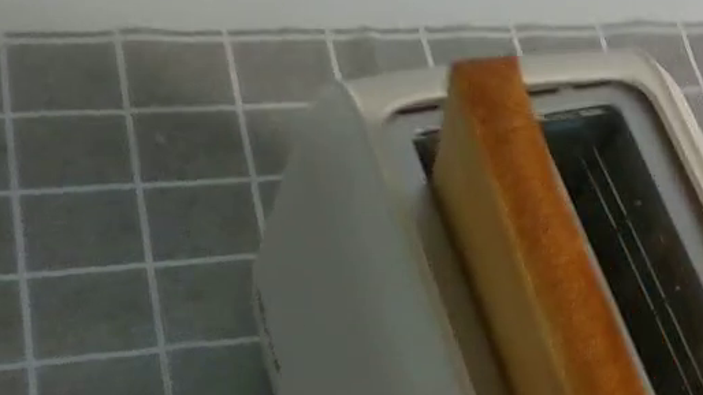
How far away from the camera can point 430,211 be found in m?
0.334

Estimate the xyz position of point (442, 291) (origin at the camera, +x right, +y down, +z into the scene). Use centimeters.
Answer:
(2.4, 2.5, 32.1)

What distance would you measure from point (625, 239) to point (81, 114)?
0.265m

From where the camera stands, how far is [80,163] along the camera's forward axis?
532 millimetres

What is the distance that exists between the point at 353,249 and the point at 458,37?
0.291 metres

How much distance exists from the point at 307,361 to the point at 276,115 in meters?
0.196

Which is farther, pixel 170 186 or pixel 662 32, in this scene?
pixel 662 32

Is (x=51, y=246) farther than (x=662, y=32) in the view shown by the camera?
No

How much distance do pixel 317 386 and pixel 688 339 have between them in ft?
0.386

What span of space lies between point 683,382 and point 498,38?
11.97 inches

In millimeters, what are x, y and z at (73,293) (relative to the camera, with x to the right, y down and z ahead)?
(-108, 38, 495)

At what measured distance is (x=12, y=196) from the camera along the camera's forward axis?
0.515 m

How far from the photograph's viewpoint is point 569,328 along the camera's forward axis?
27.9cm

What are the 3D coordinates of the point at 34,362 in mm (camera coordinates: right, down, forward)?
(-118, 63, 474)

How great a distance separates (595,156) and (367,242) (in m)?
0.093

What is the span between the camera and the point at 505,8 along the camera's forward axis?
63.8 cm

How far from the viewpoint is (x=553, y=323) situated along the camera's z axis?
0.923 feet

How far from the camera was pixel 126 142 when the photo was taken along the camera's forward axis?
543 millimetres

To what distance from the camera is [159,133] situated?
0.550m

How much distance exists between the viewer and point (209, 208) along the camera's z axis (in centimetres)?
53.4
